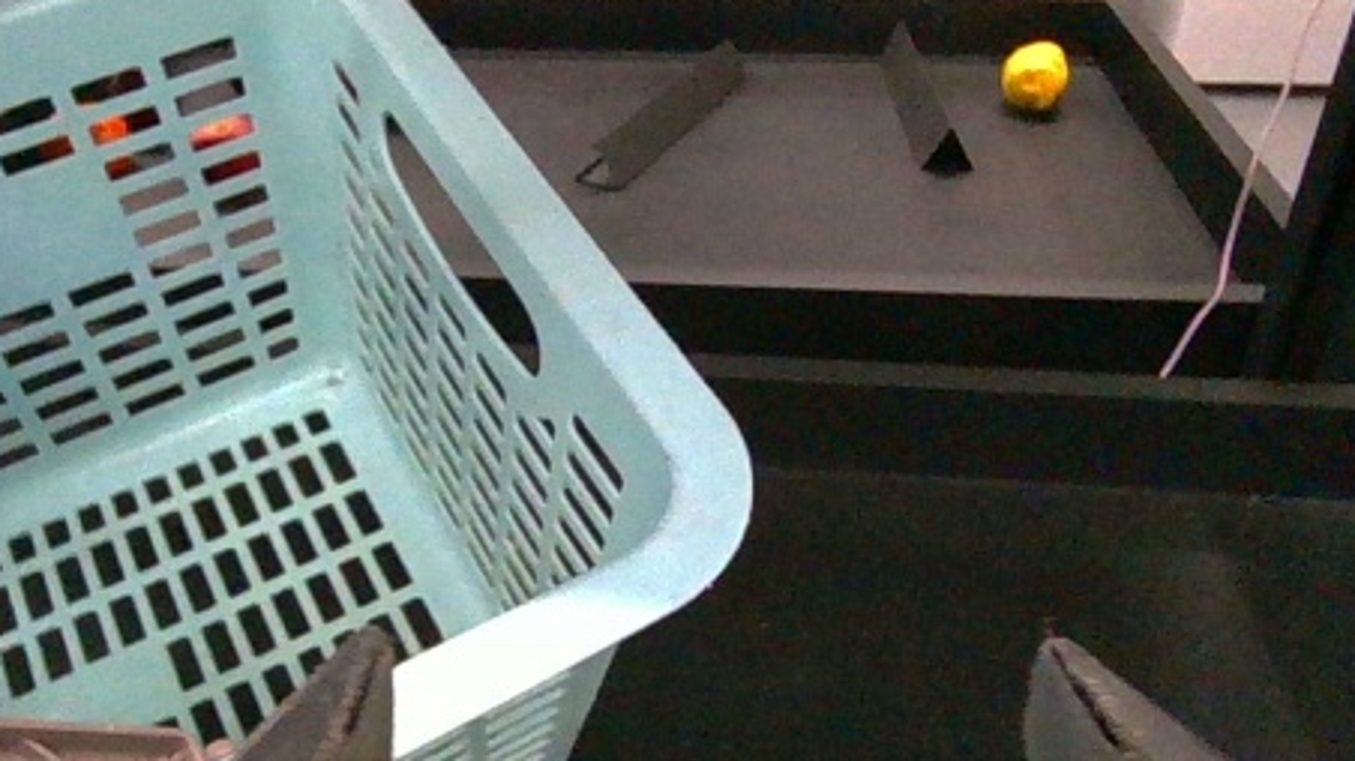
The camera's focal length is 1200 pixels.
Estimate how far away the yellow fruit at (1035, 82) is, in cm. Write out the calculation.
Actual size ≈ 7.2 cm
Edges: (1035, 40), (1035, 118)
Apparent size = 118 − 40 = 78 px
Distance from the camera = focal length × actual size / apparent size = 1200 × 7.2 / 78 = 110.8 cm
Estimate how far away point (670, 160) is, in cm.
106.5
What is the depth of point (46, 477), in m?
0.479
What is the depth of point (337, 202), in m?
0.456
